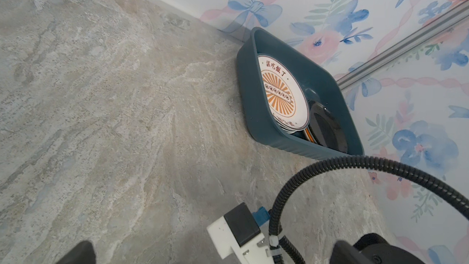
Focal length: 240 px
fingertip approach distance the white printed mount ... 77 millimeters.
lateral and vertical gripper move to the white printed mount ... Right: 36 millimeters, down: 113 millimeters.
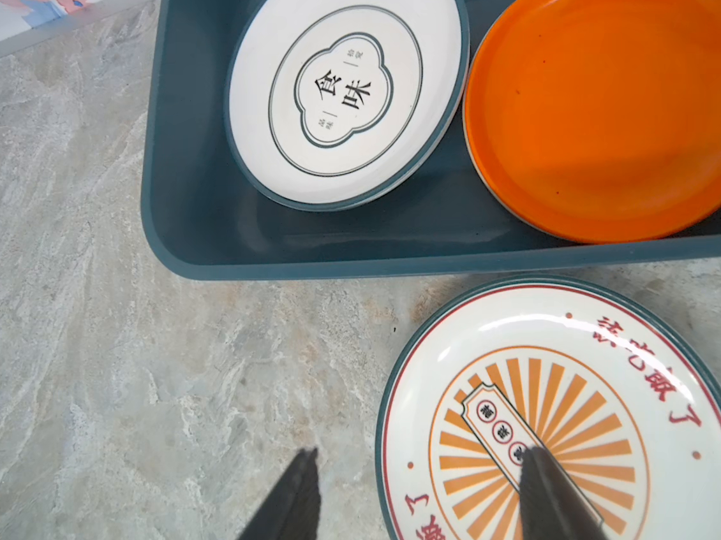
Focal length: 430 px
fingertip approach distance the orange plate seen at x=621, y=111 ... 172 millimeters.
lateral and vertical gripper move to the orange plate seen at x=621, y=111 ... Right: 118 millimeters, up: 38 millimeters.
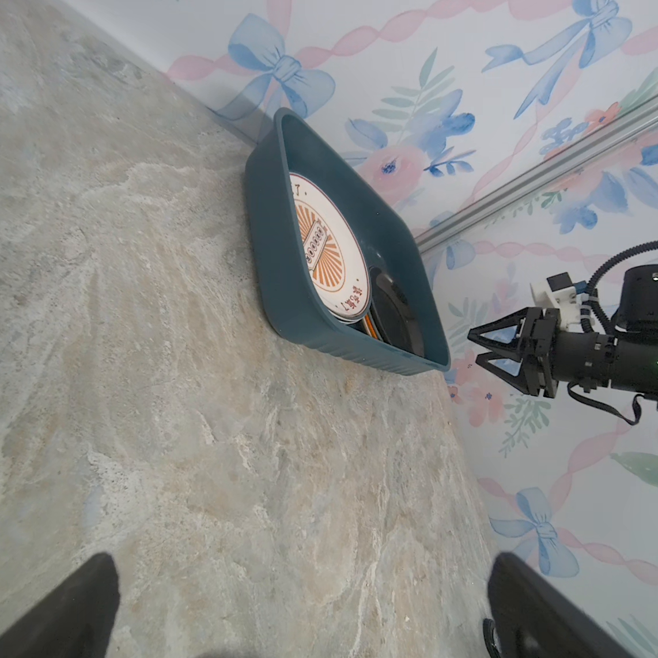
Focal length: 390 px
fingertip approach distance the dark teal plastic bin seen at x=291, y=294 ... 267 millimeters.
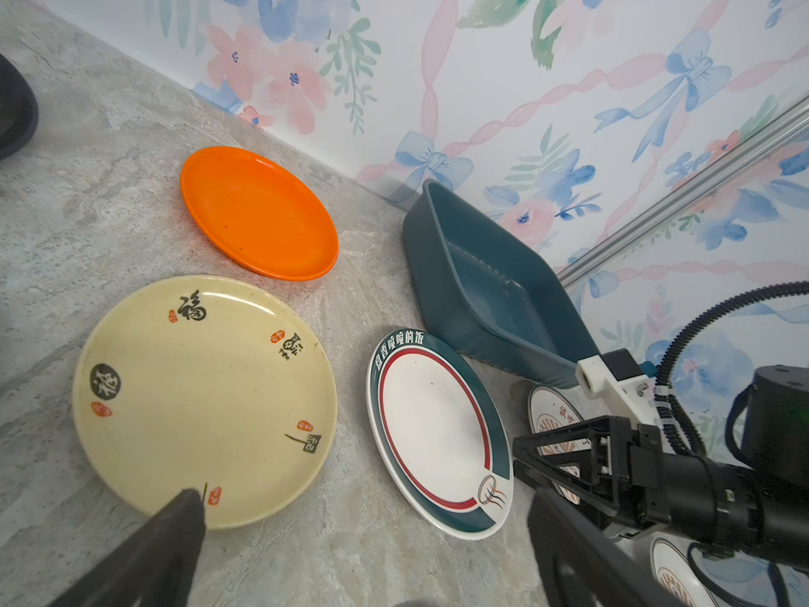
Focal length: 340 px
fingertip approach distance the orange plate seen at x=252, y=205 ... 280 millimeters.
